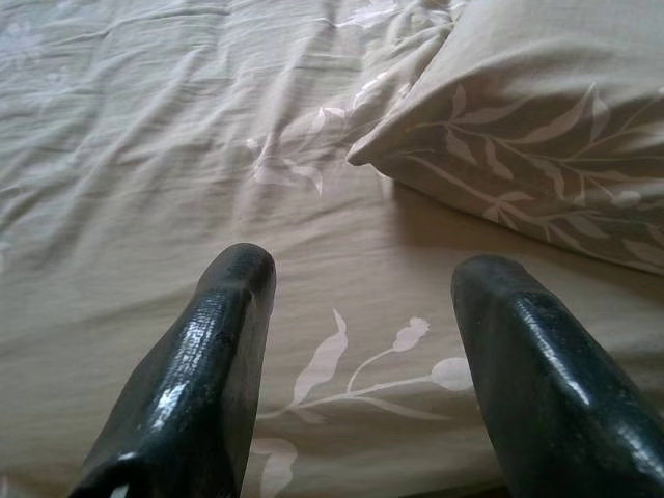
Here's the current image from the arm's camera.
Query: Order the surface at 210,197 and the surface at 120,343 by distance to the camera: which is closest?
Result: surface at 120,343
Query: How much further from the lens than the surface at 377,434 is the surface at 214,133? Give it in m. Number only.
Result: 0.12
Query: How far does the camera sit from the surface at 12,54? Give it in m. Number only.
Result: 0.48
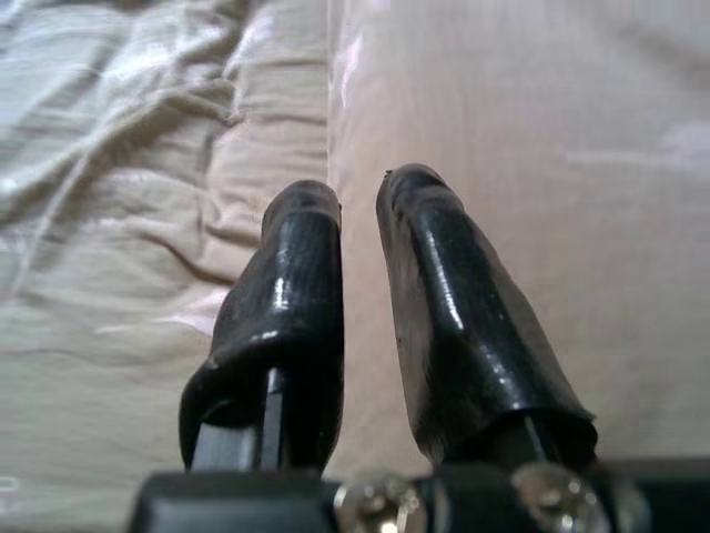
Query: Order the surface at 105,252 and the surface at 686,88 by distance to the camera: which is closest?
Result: surface at 686,88
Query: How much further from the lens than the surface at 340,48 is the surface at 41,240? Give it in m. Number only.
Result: 0.08
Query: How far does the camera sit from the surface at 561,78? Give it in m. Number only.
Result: 0.22
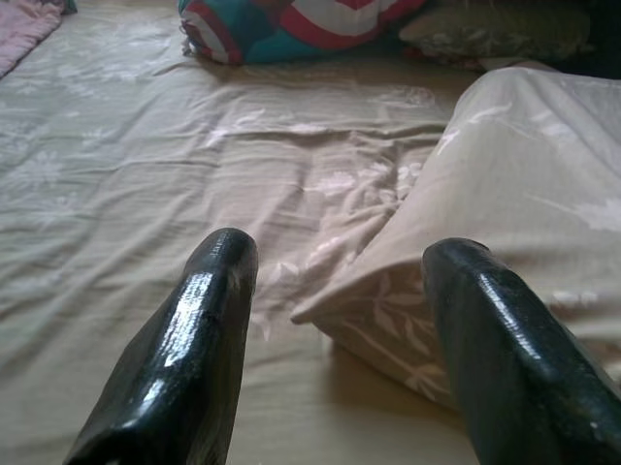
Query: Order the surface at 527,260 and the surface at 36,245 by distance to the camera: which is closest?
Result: surface at 527,260
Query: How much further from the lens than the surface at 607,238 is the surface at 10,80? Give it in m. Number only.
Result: 0.38
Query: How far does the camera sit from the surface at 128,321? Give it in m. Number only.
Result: 0.39
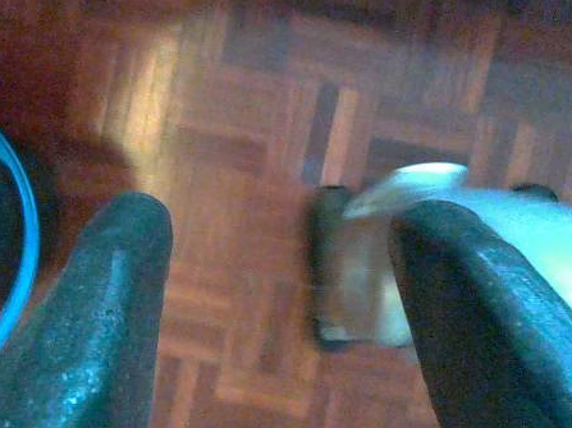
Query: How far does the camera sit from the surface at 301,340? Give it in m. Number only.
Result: 0.67
